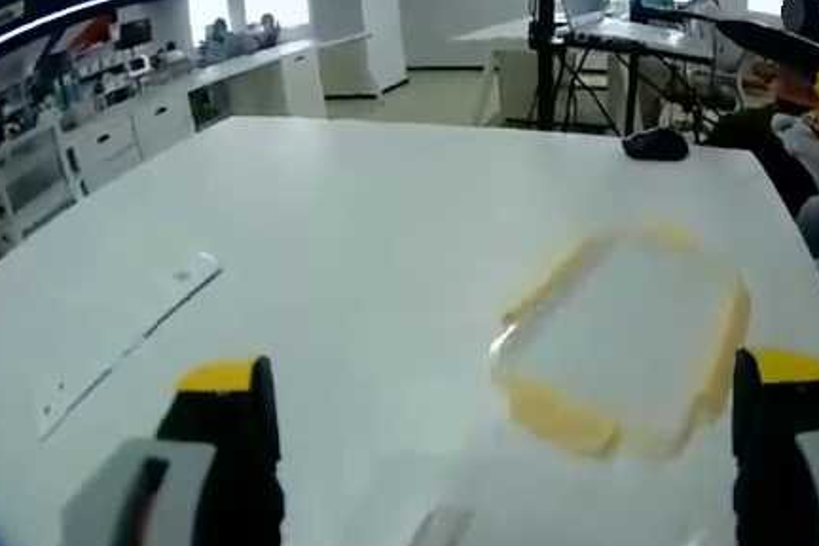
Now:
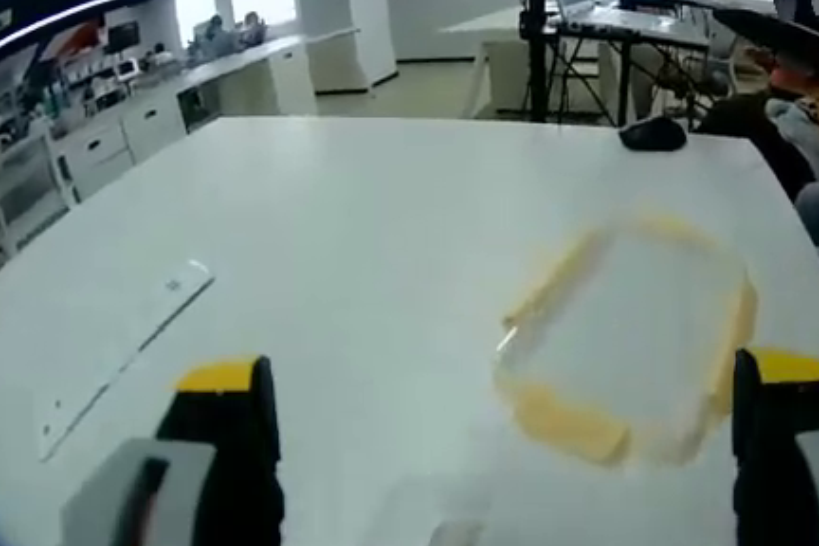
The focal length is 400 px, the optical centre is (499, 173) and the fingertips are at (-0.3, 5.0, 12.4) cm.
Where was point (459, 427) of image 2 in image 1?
[455, 419]
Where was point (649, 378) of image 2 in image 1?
[642, 376]
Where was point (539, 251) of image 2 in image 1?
[540, 255]
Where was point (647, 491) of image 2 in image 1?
[636, 486]
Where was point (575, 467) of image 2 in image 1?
[566, 459]
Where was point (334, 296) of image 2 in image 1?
[338, 292]
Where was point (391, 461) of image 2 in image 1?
[387, 449]
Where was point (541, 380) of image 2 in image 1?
[539, 376]
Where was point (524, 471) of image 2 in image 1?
[517, 461]
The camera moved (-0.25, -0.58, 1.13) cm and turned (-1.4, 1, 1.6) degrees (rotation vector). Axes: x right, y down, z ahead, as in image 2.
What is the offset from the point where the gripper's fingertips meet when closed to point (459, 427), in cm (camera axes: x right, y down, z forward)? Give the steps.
Match in image 1: (455, 419)
Lens distortion: too large to triangulate
Depth by eye ≈ 19.8 cm
Right of the camera ≈ -2.3 cm
Down from the camera ≈ 14.8 cm
Offset = (right, down, depth) − fingertips = (-2.3, 14.8, 19.8) − (-0.3, 5.0, 12.4) = (-2.0, 9.8, 7.4) cm
Between the fingers? no
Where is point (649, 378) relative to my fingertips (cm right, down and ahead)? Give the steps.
Match in image 1: (642, 376)
Lens distortion: too large to triangulate
Depth by eye ≈ 21.5 cm
Right of the camera ≈ 9.5 cm
Down from the camera ≈ 12.9 cm
Offset = (right, down, depth) − fingertips = (9.5, 12.9, 21.5) − (-0.3, 5.0, 12.4) = (9.8, 7.9, 9.1) cm
Between the fingers? no
